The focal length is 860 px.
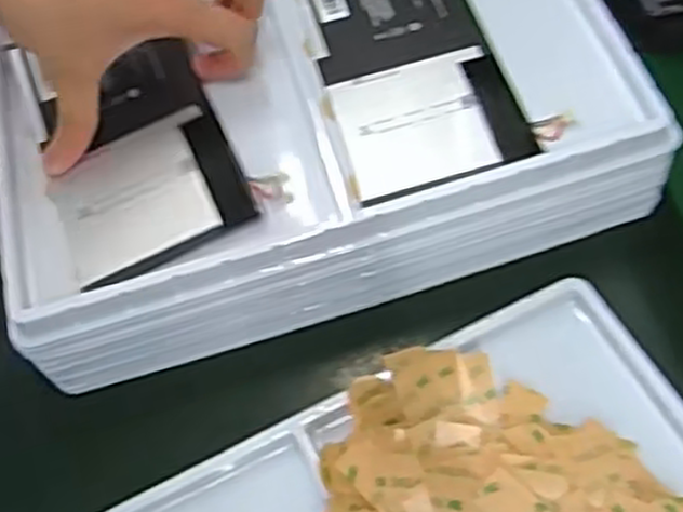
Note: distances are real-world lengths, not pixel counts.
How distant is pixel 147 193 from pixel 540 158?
19.0 cm

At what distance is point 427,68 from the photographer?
440 mm

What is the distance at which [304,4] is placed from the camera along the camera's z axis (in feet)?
1.552

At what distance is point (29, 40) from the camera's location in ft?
1.259

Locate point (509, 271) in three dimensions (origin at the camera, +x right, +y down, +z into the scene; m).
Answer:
(0.090, 0.008, 0.459)

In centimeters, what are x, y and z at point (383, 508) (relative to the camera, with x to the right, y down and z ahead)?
(1.8, 10.9, 38.4)

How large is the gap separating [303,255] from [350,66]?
11.2 centimetres

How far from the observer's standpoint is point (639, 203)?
1.465ft

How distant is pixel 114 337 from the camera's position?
41.0 centimetres

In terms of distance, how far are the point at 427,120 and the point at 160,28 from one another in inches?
5.42

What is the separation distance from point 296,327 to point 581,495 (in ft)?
0.530

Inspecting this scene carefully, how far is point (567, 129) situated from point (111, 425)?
273 millimetres

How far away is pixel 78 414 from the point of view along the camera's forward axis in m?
0.445

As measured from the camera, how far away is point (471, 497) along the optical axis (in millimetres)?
375

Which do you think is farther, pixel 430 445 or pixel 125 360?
pixel 125 360

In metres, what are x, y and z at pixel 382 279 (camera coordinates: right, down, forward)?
(0.020, 0.011, 0.437)

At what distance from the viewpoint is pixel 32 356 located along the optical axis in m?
0.403

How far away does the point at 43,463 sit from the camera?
0.436 meters

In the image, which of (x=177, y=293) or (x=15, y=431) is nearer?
(x=177, y=293)

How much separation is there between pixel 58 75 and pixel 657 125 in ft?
0.933

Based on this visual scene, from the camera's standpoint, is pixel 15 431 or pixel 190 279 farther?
pixel 15 431
